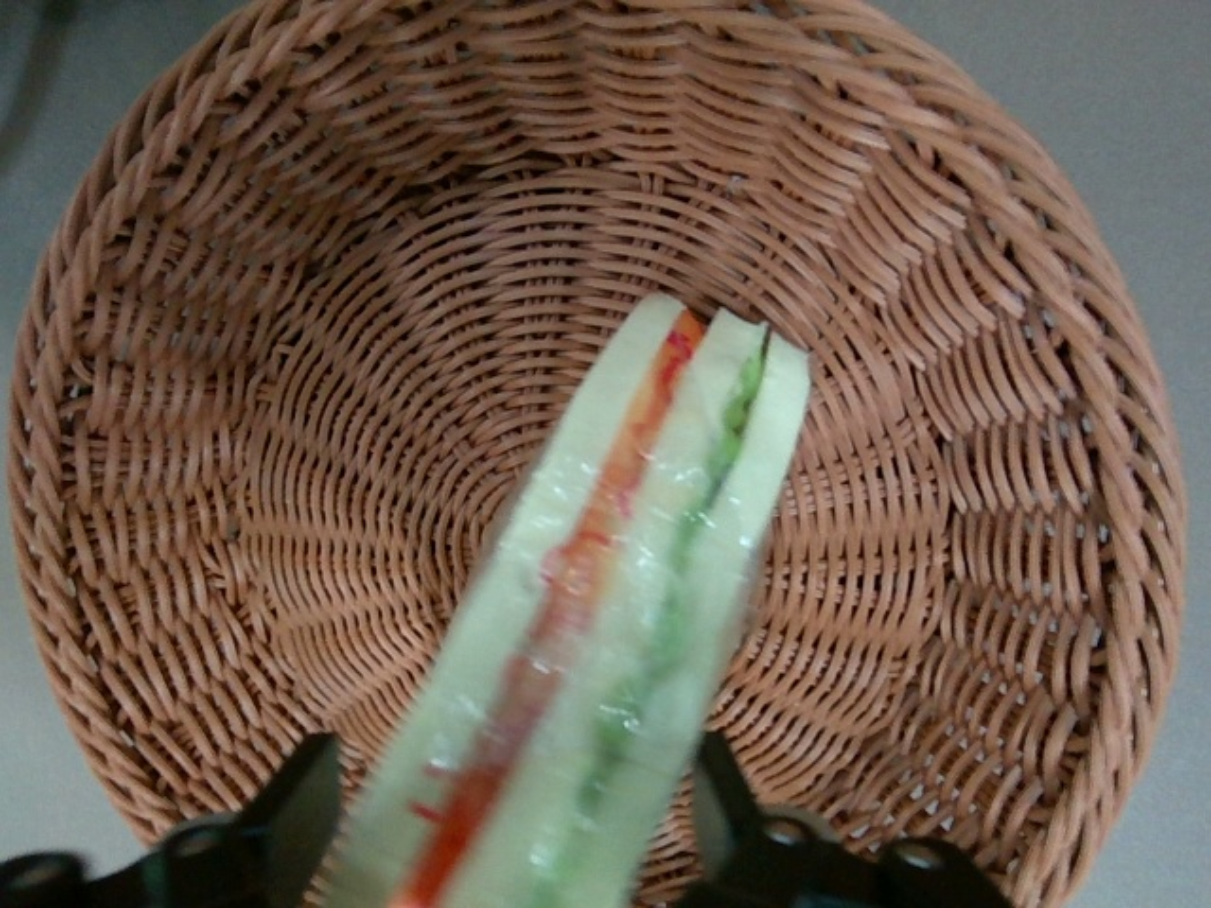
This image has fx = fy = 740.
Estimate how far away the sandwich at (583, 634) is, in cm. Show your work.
Real size ≈ 6.5 cm
Endpoints: (472, 583), (713, 693)
Size in the image = √((713 - 472)² + (693 - 583)²) = 265 px
Depth = focal length · real size / size in the image = 740 · 6.5 / 265 = 18.2 cm
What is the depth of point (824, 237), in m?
0.191
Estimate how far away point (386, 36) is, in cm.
16.7
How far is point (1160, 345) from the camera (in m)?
0.197
